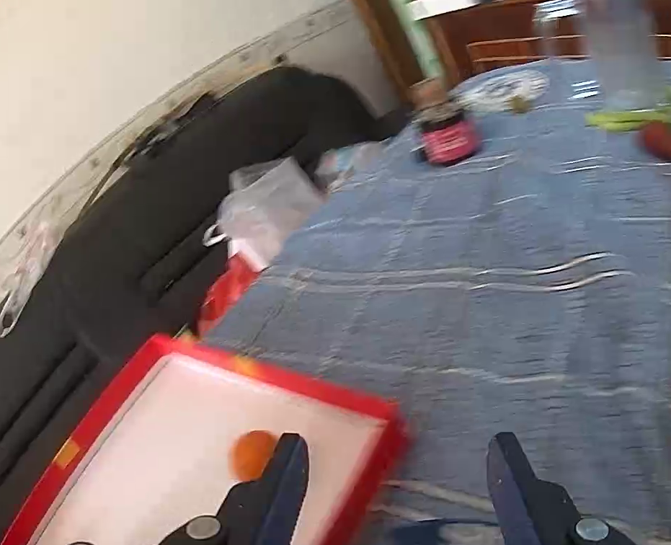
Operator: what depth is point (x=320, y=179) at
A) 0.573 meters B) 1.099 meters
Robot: B) 1.099 meters
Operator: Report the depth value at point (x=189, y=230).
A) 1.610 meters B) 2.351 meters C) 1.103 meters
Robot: C) 1.103 meters
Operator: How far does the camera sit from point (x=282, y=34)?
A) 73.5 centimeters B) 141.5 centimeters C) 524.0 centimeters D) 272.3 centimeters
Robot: B) 141.5 centimeters
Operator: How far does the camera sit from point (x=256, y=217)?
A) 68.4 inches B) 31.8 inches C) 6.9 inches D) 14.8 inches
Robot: B) 31.8 inches
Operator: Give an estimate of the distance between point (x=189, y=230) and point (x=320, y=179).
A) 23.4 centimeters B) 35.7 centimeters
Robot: B) 35.7 centimeters
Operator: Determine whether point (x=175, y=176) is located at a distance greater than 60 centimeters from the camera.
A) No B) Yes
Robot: B) Yes
